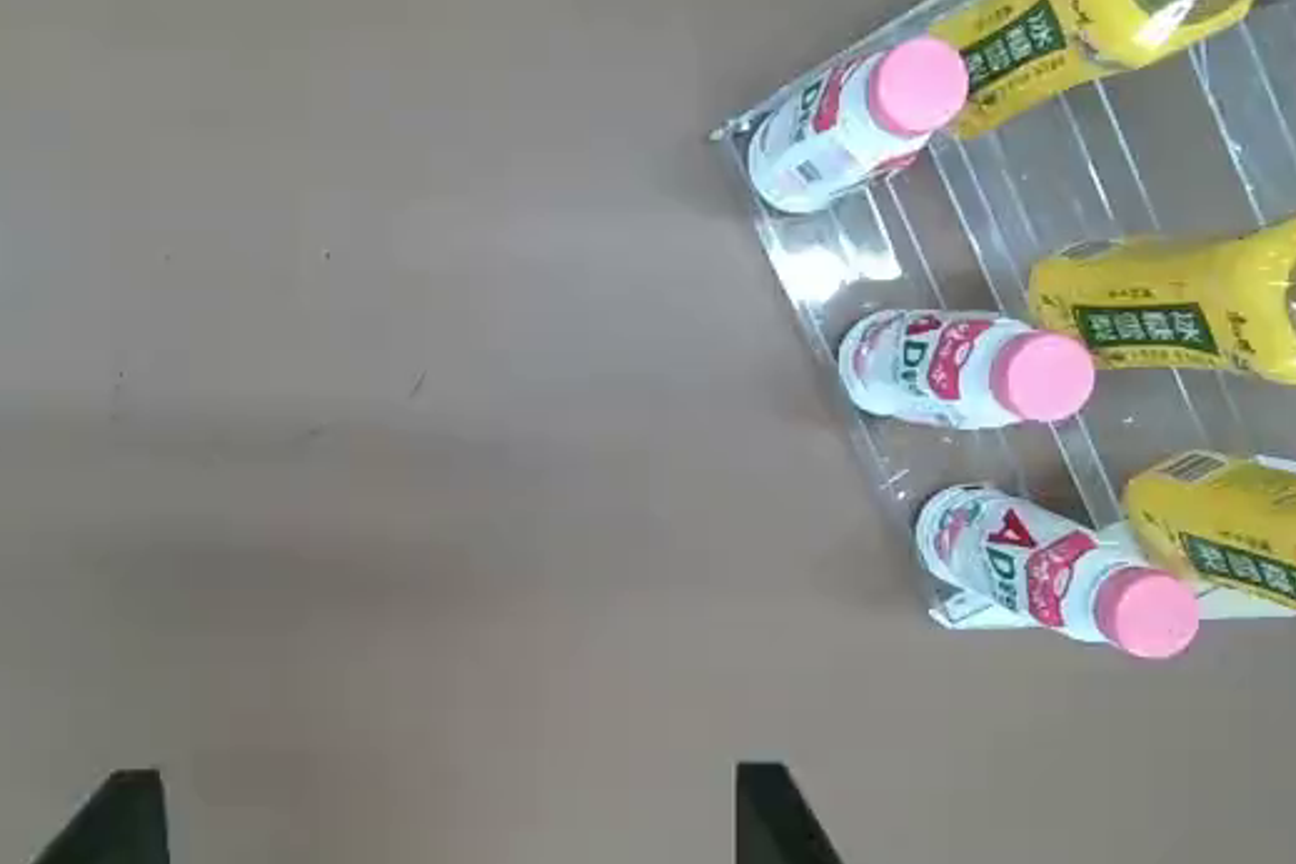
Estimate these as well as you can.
1. Between the pink cap near (x=917, y=91) and the bottle near (x=990, y=543), which is tinier in actual size?
the pink cap
2. Where the bottle near (x=990, y=543) currently is, that's where the pink cap near (x=917, y=91) should go; what's the move in the camera's left/right, up/down and forward/back directions? Report lengths in centimeters. No need to be exact.
right by 9 cm, down by 20 cm, forward by 12 cm
